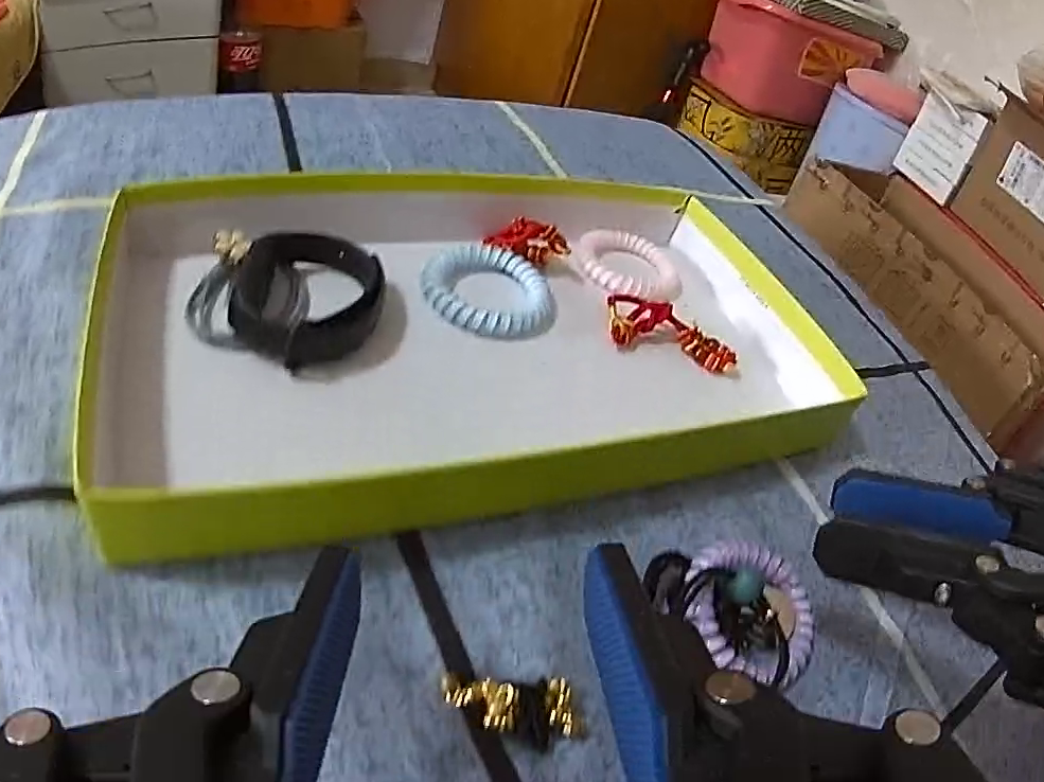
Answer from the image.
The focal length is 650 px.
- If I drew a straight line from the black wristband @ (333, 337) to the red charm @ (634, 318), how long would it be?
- 12.8 cm
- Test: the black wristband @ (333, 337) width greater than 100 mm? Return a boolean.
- False
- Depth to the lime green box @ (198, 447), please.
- 18.5 cm
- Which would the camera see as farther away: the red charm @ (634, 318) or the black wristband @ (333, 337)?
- The red charm
